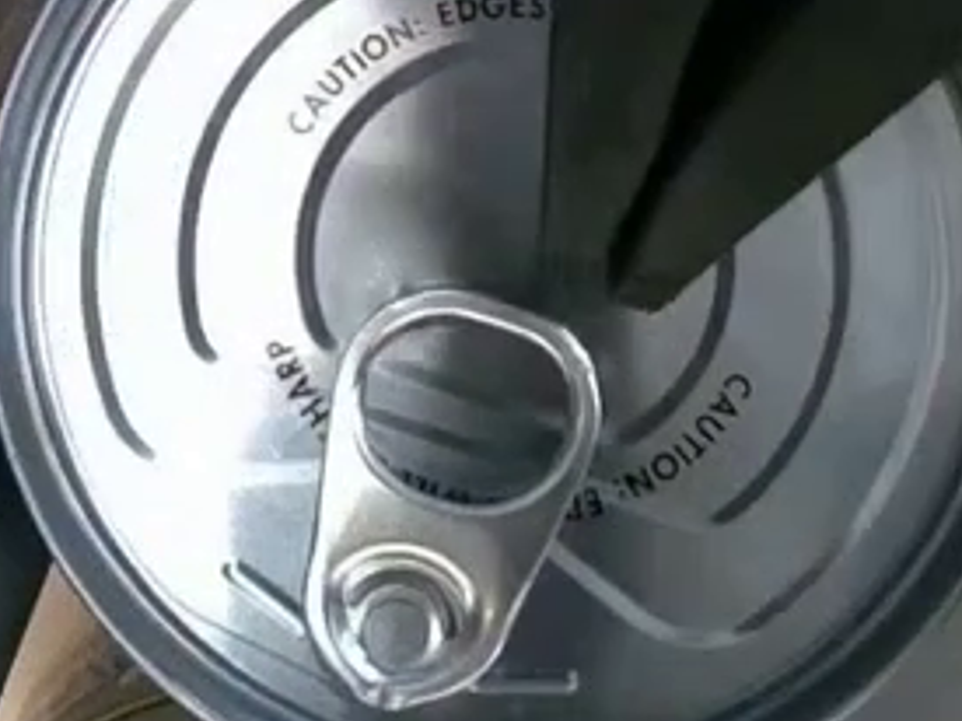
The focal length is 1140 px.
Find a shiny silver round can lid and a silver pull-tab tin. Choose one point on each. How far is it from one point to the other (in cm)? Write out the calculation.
Shiny silver round can lid: at (264, 166), depth ≈ 9.2 cm
Silver pull-tab tin: at (428, 561), depth ≈ 8.4 cm
Offset in the image plane ≈ 3.2 cm
Depth offset = 9.2 − 8.4 = 0.8 cm
Total distance = √(offset in the image plane² + depth offset²) = √(3.2² + 0.8²) = 3.3 cm
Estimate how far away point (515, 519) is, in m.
0.085
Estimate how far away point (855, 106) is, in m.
0.072
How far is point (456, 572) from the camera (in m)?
0.084
